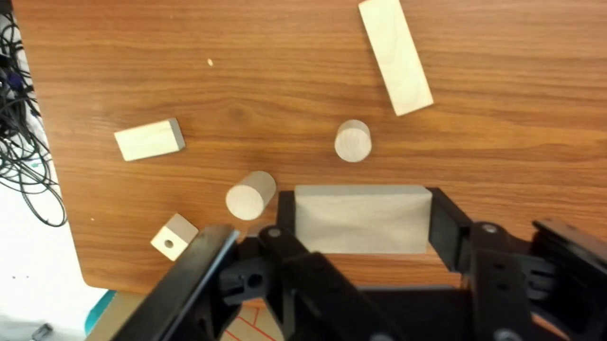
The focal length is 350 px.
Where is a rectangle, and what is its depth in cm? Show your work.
Position in the image: (384, 20)
Edge pixels: (377, 60), (415, 47)
Size in the image = √((415 - 377)² + (60 - 47)²) = 40 px
True size ≈ 2.9 cm
Depth = focal length · true size / size in the image = 350 · 2.9 / 40 = 25.4 cm
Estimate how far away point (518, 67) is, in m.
0.27
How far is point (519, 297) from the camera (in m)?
0.08
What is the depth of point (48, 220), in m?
1.44
